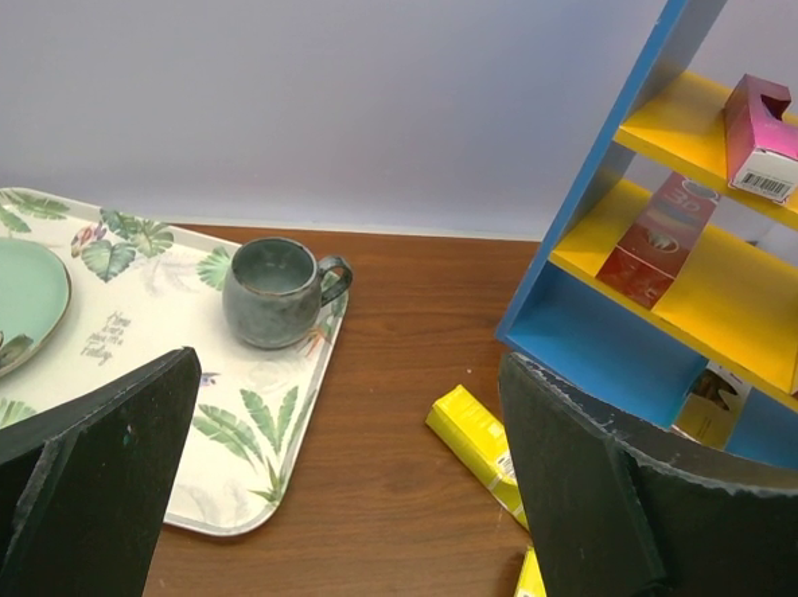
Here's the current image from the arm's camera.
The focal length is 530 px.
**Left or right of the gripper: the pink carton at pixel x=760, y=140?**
right

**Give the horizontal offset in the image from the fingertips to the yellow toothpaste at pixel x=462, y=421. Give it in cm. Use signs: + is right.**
8.8

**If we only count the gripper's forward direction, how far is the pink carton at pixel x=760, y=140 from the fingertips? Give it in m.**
0.221

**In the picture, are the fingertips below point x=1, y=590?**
no

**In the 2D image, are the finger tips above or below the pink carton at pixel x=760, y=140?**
below

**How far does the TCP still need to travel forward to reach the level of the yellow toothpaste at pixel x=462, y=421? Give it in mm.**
140

